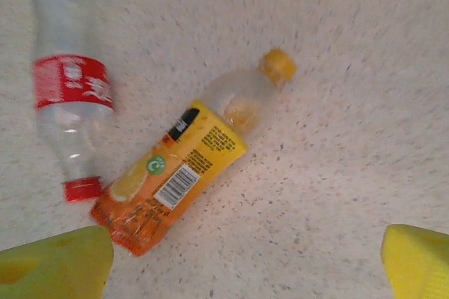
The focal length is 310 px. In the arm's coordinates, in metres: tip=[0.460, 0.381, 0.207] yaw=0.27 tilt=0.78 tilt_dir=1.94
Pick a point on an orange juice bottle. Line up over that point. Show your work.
Orange juice bottle: at (139, 206)
Where the gripper would land: (266, 233)
Offset right in the picture ≈ -0.091 m
Offset up in the picture ≈ 0.019 m
Picture right, in the arm's axes = (cos(yaw), sin(yaw)) = (cos(0.27), sin(0.27)) = (0.964, 0.267)
Picture up, in the arm's axes = (-sin(yaw), cos(yaw)) = (-0.267, 0.964)
Move = offset right × picture right + offset up × picture up = -0.091 × (0.964, 0.267) + 0.019 × (-0.267, 0.964) = (-0.093, -0.006) m
Target = tip + move = (0.460, 0.381) + (-0.093, -0.006) = (0.367, 0.375) m
Distance to move = √((-0.093)² + (-0.006)²) = 0.093 m
Already lined up (within 0.02 m)? 0.093 ≥ 0.02, so no
